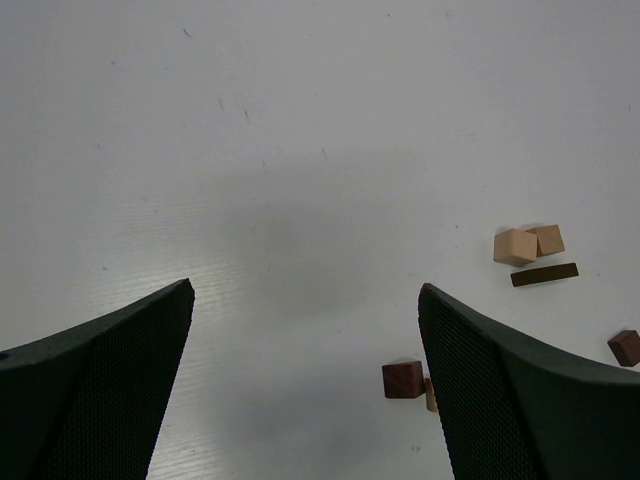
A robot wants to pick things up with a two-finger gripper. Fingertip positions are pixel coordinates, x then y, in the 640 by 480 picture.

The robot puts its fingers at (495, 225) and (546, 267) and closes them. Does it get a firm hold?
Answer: No

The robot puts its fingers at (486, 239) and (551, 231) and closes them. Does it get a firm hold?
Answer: Yes

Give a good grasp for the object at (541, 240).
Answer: [[495, 212], [508, 287]]

